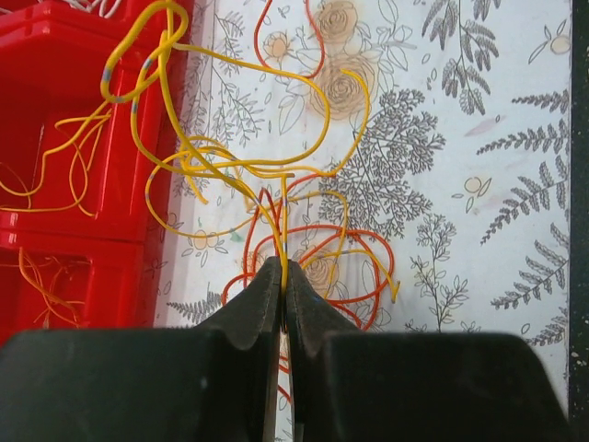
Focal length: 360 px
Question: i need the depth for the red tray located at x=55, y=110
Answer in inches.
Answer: ~12.3 inches

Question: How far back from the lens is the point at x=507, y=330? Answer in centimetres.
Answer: ~15.9 centimetres

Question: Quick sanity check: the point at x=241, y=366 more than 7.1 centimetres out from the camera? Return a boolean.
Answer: false

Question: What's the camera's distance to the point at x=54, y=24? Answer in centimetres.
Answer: ~20.2 centimetres

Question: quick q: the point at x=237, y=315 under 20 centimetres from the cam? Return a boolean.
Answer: true

